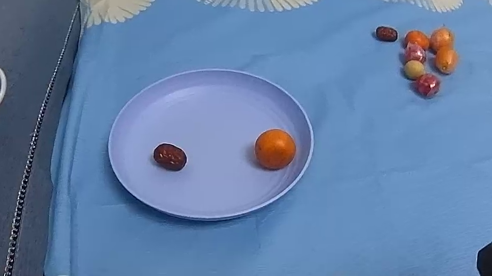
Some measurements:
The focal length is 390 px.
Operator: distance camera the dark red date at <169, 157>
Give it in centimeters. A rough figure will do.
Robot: about 36 cm
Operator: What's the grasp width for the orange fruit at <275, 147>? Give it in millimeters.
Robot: about 38 mm
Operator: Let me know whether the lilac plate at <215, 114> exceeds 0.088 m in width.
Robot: yep
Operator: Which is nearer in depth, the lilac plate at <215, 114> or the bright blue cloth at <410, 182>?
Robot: the bright blue cloth
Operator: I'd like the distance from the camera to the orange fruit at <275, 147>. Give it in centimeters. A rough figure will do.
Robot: about 35 cm
